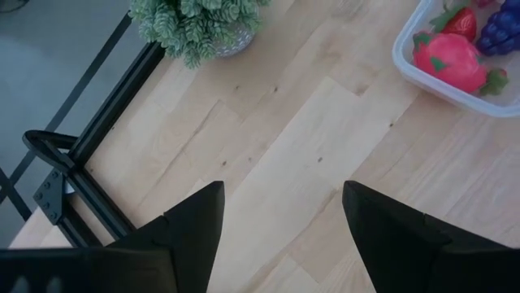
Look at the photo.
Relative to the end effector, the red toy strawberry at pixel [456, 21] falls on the right.
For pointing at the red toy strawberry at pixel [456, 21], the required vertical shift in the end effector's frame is up.
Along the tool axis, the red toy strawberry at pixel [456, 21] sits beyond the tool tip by 0.184 m.
